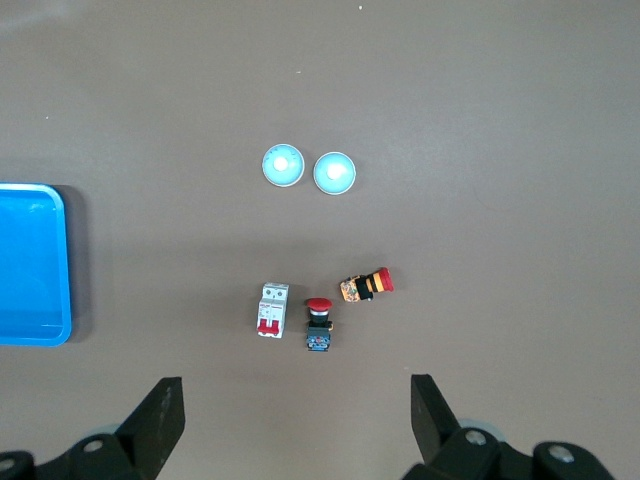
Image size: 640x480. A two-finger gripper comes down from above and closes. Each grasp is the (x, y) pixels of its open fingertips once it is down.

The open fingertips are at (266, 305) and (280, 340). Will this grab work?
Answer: No

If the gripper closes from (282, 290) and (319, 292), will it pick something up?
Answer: No

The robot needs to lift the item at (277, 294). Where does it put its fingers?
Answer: [[255, 307], [292, 311]]

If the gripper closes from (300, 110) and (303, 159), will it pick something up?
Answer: No

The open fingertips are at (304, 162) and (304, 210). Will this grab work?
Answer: No

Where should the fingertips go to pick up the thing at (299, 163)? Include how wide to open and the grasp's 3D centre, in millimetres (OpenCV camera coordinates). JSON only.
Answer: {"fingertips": [[274, 190], [294, 140]], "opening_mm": 81, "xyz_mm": [-57, -115, 585]}

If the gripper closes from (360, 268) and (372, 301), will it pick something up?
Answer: Yes

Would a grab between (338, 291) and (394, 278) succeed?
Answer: Yes

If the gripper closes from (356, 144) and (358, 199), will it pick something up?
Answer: No

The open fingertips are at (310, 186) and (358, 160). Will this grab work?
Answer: Yes

